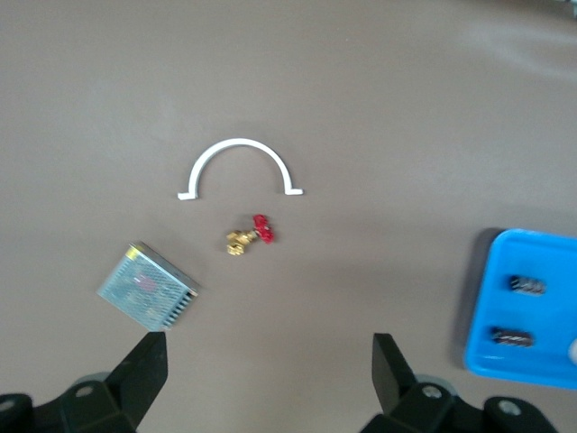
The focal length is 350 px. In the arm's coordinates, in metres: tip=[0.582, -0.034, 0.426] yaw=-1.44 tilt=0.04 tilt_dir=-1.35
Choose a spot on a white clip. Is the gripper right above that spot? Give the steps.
White clip: pixel (217, 148)
Where the gripper would land: (275, 235)
Offset right in the image ~ -0.088 m
Offset up in the image ~ 0.146 m
Image right, in the arm's axes = (cos(yaw), sin(yaw)) = (cos(-1.44), sin(-1.44)) = (0.130, -0.991)
Image up, in the arm's axes = (-sin(yaw), cos(yaw)) = (0.991, 0.130)
Move = offset right * image right + offset up * image up = -0.088 * (0.130, -0.991) + 0.146 * (0.991, 0.130) = (0.133, 0.106) m
Target = tip + move = (0.582, -0.034) + (0.133, 0.106) = (0.715, 0.072) m
Length of the move = sqrt(0.133**2 + 0.106**2) = 0.170 m
Lined up (within 0.02 m)? 0.170 >= 0.02, so no
